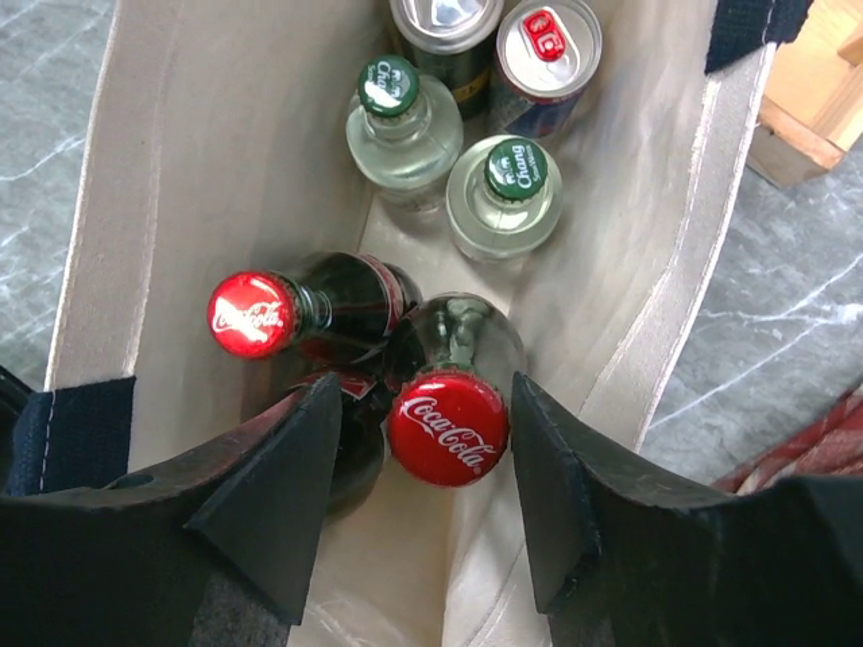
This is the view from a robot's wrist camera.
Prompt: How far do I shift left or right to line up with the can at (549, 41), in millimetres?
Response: right 57 mm

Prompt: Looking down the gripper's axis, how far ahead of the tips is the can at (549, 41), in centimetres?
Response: 19.0 cm

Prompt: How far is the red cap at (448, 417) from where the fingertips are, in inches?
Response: 1.3 in

